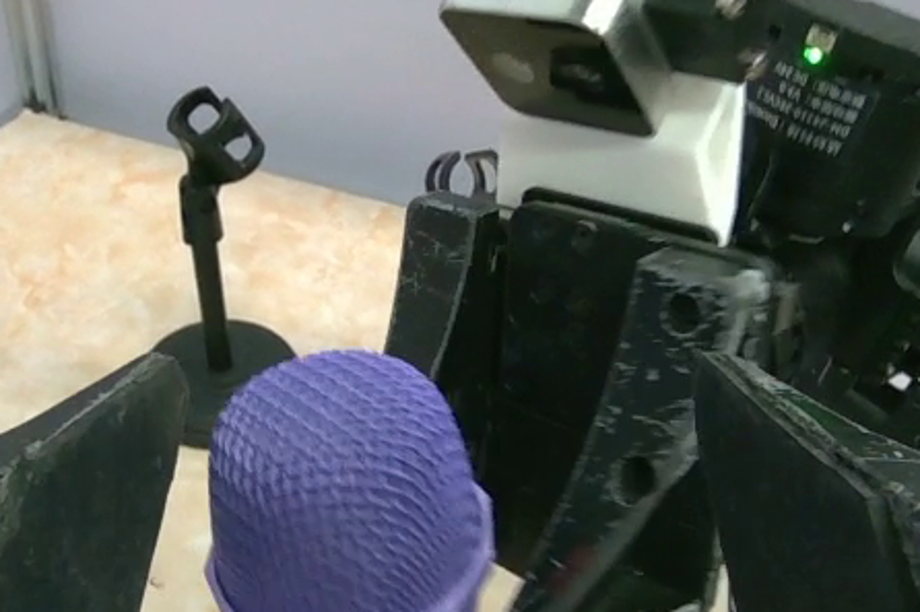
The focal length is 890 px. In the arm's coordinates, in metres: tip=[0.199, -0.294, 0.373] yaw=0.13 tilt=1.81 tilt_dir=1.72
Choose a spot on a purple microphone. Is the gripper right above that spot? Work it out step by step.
Purple microphone: at (353, 553)
Spot straight below the gripper: (437, 379)
Gap right in the image ~ -0.012 m
Gap up in the image ~ -0.028 m
Image right, in the arm's axes = (cos(yaw), sin(yaw)) = (cos(0.13), sin(0.13)) = (0.992, 0.130)
Image up, in the arm's axes = (-sin(yaw), cos(yaw)) = (-0.130, 0.992)
Move = gap right * image right + gap up * image up = -0.012 * (0.992, 0.130) + (-0.028) * (-0.130, 0.992) = (-0.008, -0.029) m
Goal = tip + move = (0.199, -0.294) + (-0.008, -0.029) = (0.191, -0.323) m
Distance to move = sqrt((-0.008)**2 + (-0.029)**2) = 0.030 m
Lined up (within 0.02 m)? 0.030 >= 0.02, so no
